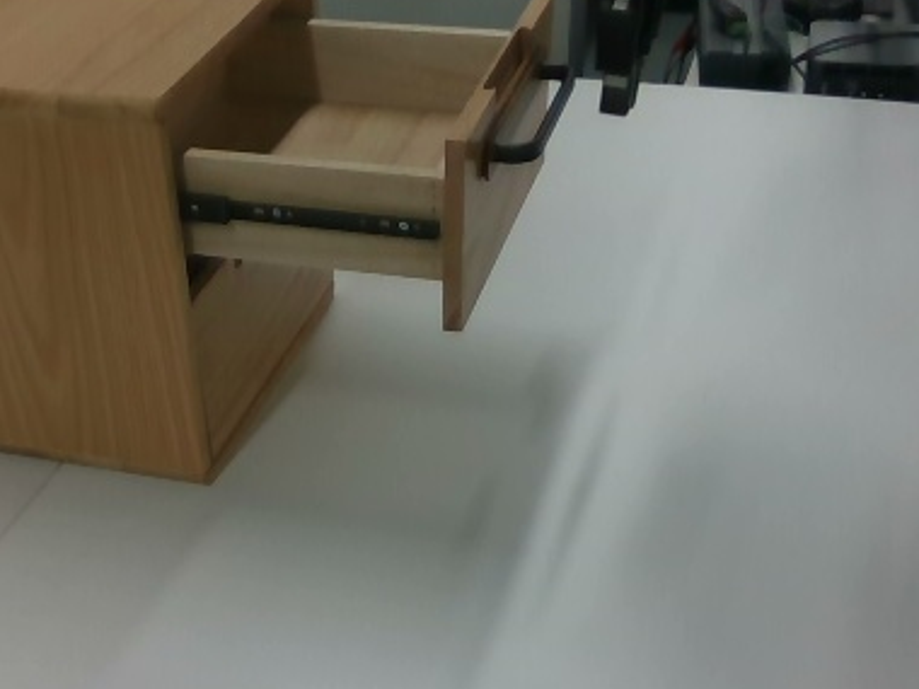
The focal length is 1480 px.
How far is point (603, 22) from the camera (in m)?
1.017
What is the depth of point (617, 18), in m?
1.009
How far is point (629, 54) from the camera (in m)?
1.034
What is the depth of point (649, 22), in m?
1.044
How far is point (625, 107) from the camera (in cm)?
108.9
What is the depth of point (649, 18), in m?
1.043
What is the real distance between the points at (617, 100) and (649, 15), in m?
0.065
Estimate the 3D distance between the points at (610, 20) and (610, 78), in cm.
6.5
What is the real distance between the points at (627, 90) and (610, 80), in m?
0.016
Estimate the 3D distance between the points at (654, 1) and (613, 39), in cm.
4.3
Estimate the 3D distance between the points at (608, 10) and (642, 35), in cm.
5.2
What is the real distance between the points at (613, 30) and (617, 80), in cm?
5.7
